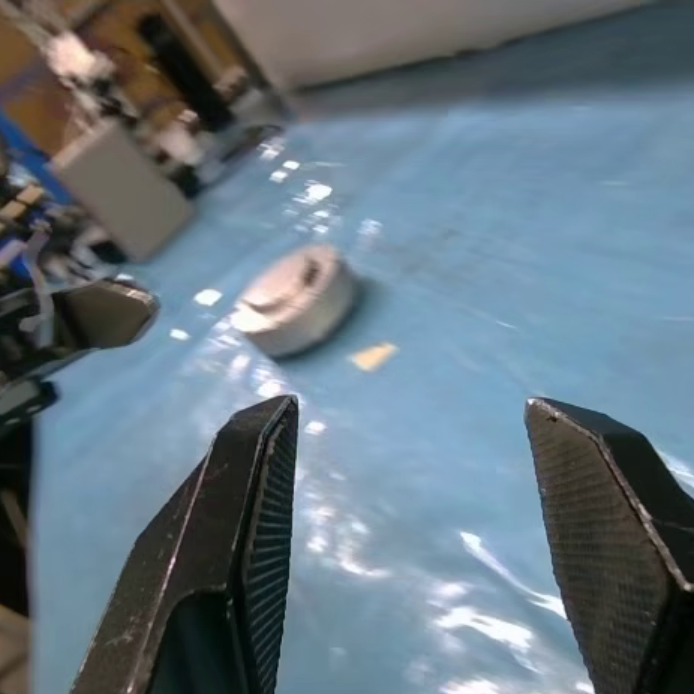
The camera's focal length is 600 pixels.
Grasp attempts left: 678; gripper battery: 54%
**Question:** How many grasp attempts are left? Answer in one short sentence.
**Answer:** There are 678 grasp attempts left.

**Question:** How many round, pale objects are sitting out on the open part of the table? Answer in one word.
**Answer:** One

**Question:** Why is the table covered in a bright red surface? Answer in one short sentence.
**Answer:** The table surface is blue, not red.

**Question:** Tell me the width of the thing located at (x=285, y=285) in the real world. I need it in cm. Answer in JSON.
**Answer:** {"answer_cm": 8.6}

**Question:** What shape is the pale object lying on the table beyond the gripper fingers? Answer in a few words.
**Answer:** Round, like a thick disc

